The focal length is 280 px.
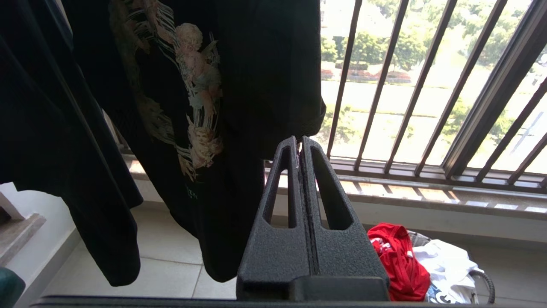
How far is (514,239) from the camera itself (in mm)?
1196

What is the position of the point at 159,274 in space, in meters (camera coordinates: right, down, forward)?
(-0.465, 0.487, 1.141)

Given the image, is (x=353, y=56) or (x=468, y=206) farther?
(x=468, y=206)

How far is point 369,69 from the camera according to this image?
2.963 feet

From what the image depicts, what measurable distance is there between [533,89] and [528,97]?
31 mm

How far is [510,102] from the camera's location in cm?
93.9

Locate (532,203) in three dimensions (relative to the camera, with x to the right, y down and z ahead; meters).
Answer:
(1.038, 0.187, 1.093)

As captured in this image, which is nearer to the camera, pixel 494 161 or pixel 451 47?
pixel 451 47

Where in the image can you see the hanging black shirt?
(205, 107)

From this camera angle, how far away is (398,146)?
3.470 ft

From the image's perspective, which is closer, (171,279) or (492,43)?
(492,43)

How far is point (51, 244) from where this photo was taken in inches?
44.23

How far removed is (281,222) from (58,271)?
37.68 inches

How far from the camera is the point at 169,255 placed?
3.934 feet

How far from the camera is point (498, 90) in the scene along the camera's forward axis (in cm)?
89.0

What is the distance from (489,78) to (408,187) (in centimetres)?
47.8

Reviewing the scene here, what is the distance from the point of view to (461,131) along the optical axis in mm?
1044

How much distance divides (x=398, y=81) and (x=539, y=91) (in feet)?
1.436
